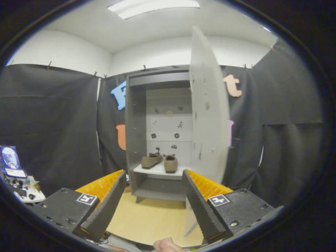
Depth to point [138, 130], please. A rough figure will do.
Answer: Looks like 726 millimetres.
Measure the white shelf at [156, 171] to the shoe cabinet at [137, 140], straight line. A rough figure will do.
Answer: Around 248 millimetres, point to point.
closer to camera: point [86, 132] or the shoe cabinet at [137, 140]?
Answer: The shoe cabinet at [137, 140] is closer to the camera.
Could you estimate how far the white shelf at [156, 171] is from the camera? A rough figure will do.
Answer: The white shelf at [156, 171] sits about 604 millimetres away.
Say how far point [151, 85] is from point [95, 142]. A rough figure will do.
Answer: That's roughly 978 millimetres.
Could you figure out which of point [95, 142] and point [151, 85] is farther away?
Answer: I think point [95, 142].
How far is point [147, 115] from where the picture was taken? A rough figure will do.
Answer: I'd say 871 millimetres.
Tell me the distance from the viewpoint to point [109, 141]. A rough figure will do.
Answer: Approximately 1113 millimetres.
